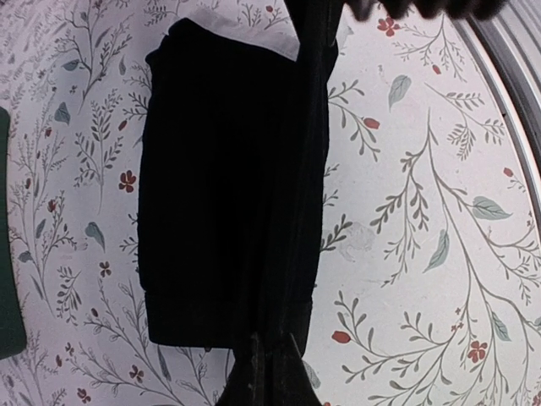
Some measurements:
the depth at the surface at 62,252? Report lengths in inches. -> It's roughly 7.9 in from the lens.
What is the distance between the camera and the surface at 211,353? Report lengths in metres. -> Close to 0.167 m.
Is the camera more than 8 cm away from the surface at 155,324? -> yes
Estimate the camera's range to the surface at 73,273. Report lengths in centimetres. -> About 19.5 cm.
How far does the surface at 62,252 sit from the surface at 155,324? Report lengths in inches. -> Estimated: 4.4 in.
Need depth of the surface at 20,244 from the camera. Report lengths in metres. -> Somewhere near 0.213 m.
